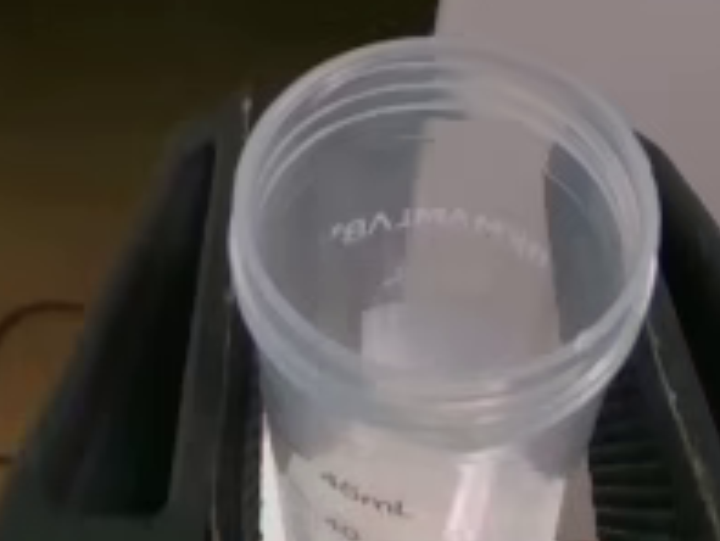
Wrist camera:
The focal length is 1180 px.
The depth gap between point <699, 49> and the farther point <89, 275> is 74.9 cm.
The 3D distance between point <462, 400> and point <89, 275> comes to 172.4 cm.
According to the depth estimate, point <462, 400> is 8.9 cm from the camera.
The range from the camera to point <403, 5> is 257.1 cm.
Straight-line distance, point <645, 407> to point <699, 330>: 0.8 cm.
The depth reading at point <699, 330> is 9.7 cm.
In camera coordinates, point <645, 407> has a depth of 9.5 cm.
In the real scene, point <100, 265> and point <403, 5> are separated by 109.2 cm, point to point.
